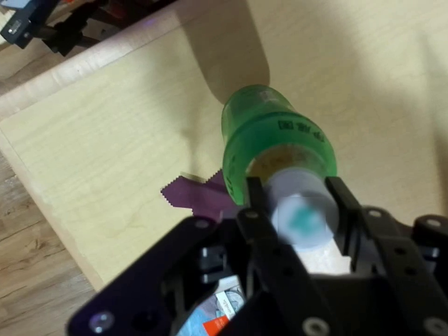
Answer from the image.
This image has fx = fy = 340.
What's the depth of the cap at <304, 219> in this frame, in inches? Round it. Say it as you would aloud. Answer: six inches
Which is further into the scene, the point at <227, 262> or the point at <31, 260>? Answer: the point at <31, 260>
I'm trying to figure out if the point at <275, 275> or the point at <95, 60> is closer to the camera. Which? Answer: the point at <275, 275>
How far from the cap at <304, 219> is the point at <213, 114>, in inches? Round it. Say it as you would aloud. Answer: ten inches
